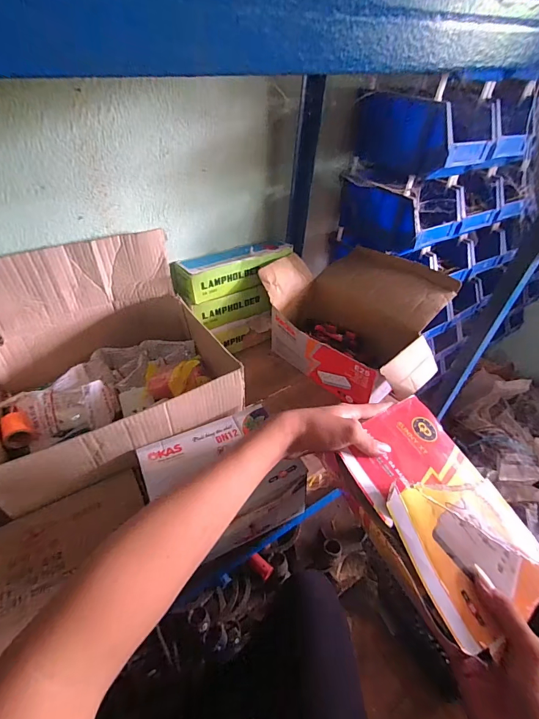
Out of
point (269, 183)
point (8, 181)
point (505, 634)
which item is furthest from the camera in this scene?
point (269, 183)

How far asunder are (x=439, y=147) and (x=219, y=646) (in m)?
1.136

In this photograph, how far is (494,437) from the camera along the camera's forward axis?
1202 millimetres

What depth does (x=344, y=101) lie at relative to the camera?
0.733 m

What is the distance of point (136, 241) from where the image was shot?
0.612m

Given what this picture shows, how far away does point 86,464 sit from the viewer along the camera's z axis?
1.531 ft

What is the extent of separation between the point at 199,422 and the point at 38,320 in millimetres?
345

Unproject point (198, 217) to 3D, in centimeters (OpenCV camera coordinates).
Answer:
(-13.9, -27.6, 68.5)

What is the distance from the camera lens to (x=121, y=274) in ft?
2.092

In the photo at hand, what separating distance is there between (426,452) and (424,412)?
6.2cm

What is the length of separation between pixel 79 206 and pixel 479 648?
0.761 m

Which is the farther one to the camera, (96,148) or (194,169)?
(194,169)

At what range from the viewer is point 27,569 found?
408 mm

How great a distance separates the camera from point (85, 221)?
1.913 ft

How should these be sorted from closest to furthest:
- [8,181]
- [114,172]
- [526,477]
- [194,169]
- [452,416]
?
1. [8,181]
2. [114,172]
3. [194,169]
4. [526,477]
5. [452,416]

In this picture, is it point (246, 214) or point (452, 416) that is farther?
point (452, 416)

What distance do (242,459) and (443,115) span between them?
0.637 meters

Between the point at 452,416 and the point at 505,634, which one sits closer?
the point at 505,634

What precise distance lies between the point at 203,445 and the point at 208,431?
2.6 cm

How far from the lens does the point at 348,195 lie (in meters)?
0.813

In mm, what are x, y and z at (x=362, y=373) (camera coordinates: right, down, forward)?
(160, 25, 606)

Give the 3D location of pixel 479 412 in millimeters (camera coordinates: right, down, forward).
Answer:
(811, 207, 1360)

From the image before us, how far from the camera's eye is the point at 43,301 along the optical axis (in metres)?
0.600
